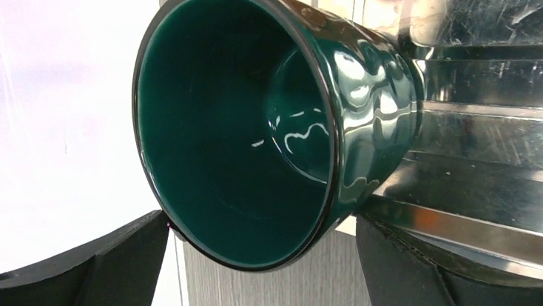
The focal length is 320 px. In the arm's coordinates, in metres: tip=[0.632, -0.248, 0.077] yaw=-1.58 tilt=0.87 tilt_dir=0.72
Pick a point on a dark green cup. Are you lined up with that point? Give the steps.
Dark green cup: pixel (274, 110)
Where the gripper would land if it went straight down: (261, 218)
Offset right in the image ≈ -0.009 m (measured parallel to the ground, though from here the point appears right of the landing spot)
Offset up in the image ≈ 0.048 m
Image right, in the arm's axes = (cos(yaw), sin(yaw)) = (cos(-1.58), sin(-1.58)) = (-0.009, -1.000)
Image up, in the arm's axes = (-sin(yaw), cos(yaw)) = (1.000, -0.009)
Move = offset right * image right + offset up * image up = -0.009 * (-0.009, -1.000) + 0.048 * (1.000, -0.009) = (0.048, 0.009) m
New position = tip + move = (0.632, -0.248) + (0.048, 0.009) = (0.680, -0.239) m
Length of the move = sqrt(0.048^2 + 0.009^2) = 0.049 m
Lined up (within 0.02 m)? 0.049 >= 0.02, so no
